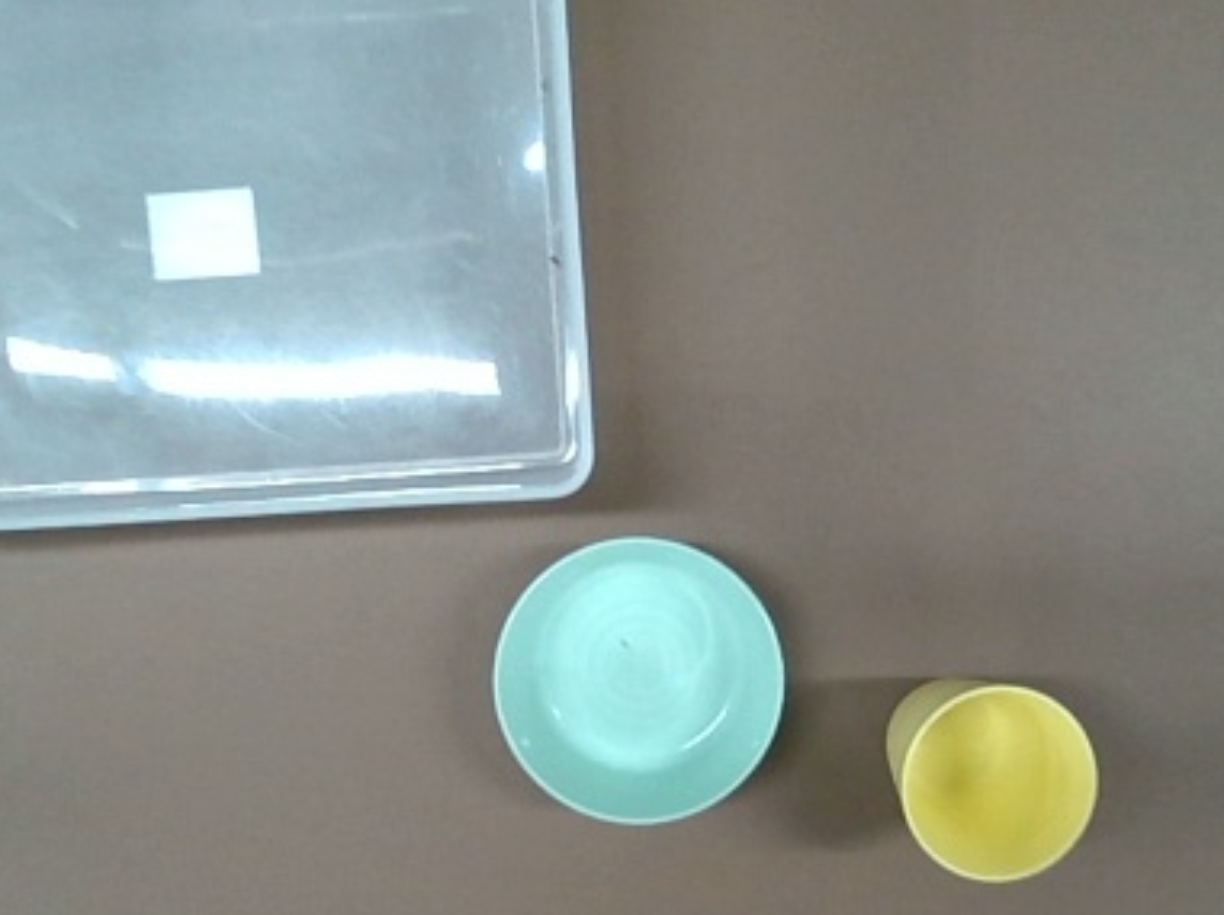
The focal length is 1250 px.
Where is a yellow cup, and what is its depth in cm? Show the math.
Position in the image: (994, 768)
Edge pixels: (992, 685), (992, 881)
Span in pixels = 881 - 685 = 196 px
Actual span ≈ 8.3 cm
Distance = focal length × actual span / span in pixels = 1250 × 8.3 / 196 = 52.9 cm
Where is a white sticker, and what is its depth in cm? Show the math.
Position in the image: (204, 232)
Edge pixels: (149, 239), (254, 231)
Span in pixels = √((254 - 149)² + (239 - 231)²) = 105 px
Actual span ≈ 4.5 cm
Distance = focal length × actual span / span in pixels = 1250 × 4.5 / 105 = 53.6 cm
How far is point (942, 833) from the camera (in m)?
0.507
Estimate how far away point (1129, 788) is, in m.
0.565
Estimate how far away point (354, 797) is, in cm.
56.2
